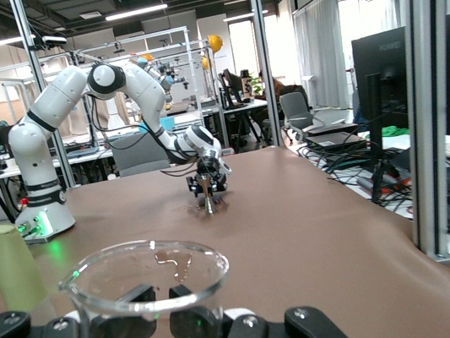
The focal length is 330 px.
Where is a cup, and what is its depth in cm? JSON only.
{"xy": [143, 296], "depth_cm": 13.7}
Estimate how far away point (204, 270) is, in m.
0.15
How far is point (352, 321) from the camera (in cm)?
51.0
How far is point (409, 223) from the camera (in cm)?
74.2
